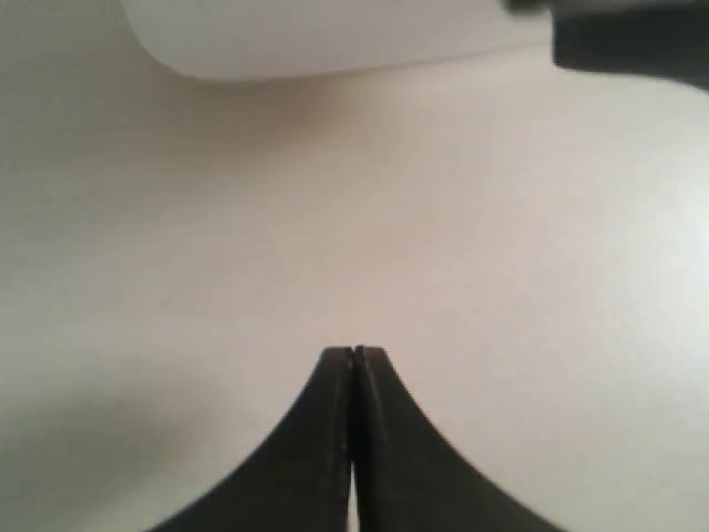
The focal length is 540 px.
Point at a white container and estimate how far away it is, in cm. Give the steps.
Location: (217, 39)
Edge pixels: (140, 39), (544, 39)
Size in pixels = 544 - 140 = 404 px
Physical size ≈ 12.9 cm
Depth = focal length * physical size / size in pixels = 540 * 12.9 / 404 = 17.2 cm
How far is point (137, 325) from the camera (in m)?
0.142
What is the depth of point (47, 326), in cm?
13.8
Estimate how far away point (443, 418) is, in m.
0.156
